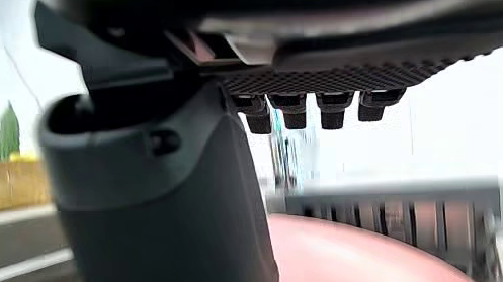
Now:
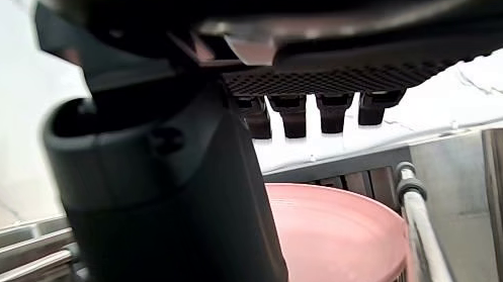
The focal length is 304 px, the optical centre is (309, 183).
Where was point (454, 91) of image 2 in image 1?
out of view
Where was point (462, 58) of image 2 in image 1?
on the gripper
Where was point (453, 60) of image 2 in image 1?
on the gripper
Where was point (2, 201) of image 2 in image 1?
hidden
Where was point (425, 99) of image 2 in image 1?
out of view
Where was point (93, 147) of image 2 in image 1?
on the gripper
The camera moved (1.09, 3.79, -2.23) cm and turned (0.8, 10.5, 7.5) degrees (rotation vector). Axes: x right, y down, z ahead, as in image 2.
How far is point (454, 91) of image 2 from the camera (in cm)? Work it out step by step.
In image 1: out of view, so can't triangulate
Depth ≈ 42.3 cm
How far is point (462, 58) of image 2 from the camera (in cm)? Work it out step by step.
In image 1: it moves with the camera, so can't triangulate
Depth ≈ 6.6 cm
